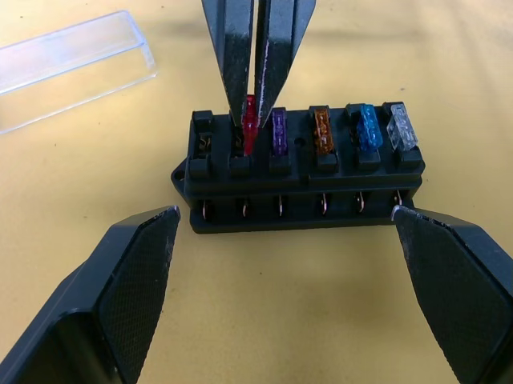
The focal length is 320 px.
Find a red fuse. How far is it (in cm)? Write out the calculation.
Pixel: (249, 125)
Endpoints: (250, 94), (250, 154)
Span in the image = 154 − 94 = 60 px
Real span ≈ 2.2 cm
Depth = focal length × real span / span in the image = 320 × 2.2 / 60 = 11.7 cm
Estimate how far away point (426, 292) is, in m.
0.083
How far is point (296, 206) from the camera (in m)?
0.132
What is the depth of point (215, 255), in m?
0.131
